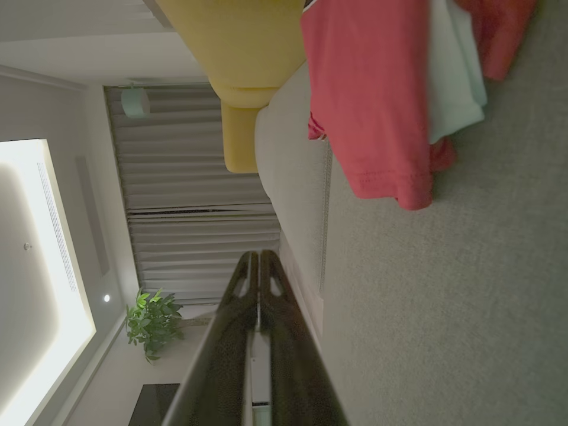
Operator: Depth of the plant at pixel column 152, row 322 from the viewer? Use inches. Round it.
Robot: I'd estimate 123 inches.
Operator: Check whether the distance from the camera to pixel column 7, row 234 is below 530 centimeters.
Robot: Yes.
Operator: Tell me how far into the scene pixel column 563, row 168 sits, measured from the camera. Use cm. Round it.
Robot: 11 centimeters from the camera.
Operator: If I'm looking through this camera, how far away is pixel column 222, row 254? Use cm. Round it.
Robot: Maybe 396 centimeters.
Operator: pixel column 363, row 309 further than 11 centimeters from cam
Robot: Yes.
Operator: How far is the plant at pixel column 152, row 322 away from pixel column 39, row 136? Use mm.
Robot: I get 2198 millimeters.
